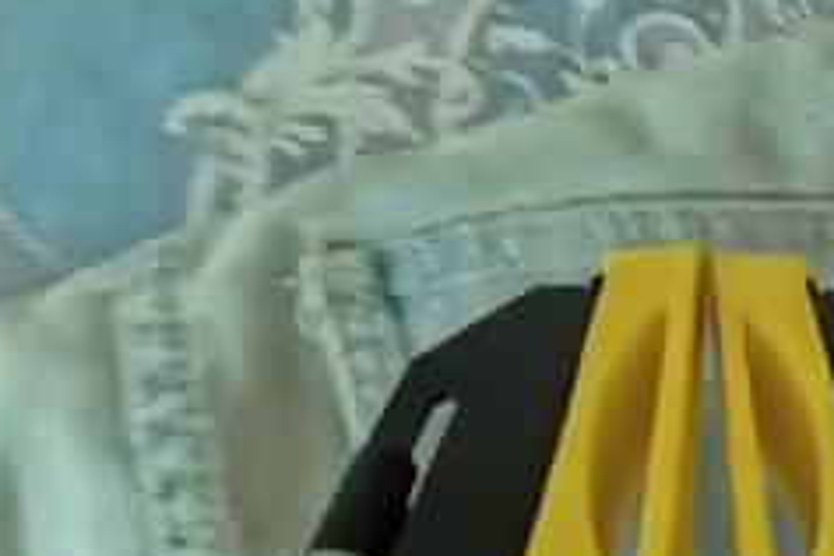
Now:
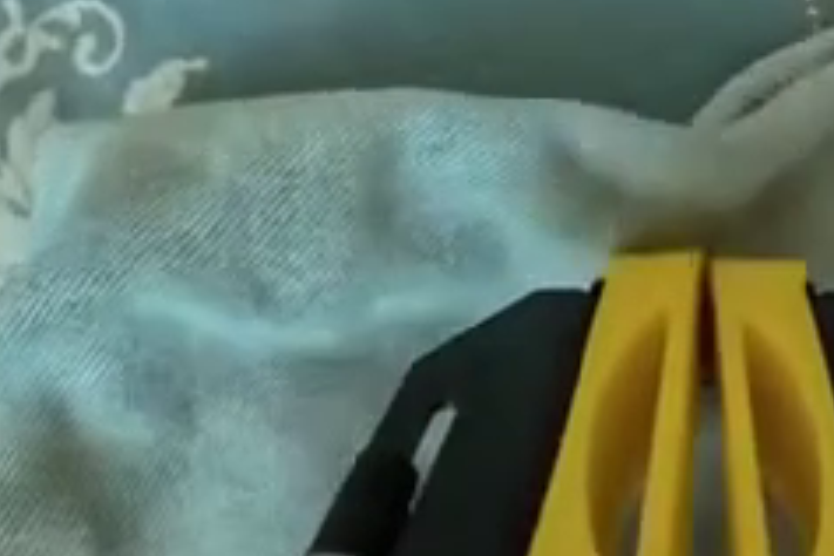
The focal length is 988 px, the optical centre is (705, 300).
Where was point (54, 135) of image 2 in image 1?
out of view
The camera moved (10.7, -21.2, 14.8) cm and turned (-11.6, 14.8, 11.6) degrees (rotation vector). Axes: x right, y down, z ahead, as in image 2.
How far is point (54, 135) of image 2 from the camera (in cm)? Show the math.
Same point in image 1: out of view, so can't triangulate
Estimated depth ≈ 15.5 cm
